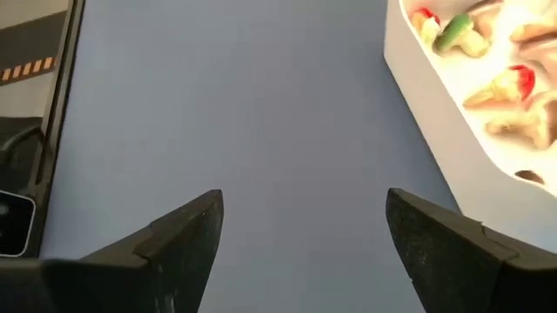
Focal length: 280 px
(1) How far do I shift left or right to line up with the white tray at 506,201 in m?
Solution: right: 0.091 m
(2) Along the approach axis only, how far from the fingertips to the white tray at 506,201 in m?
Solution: 0.014 m
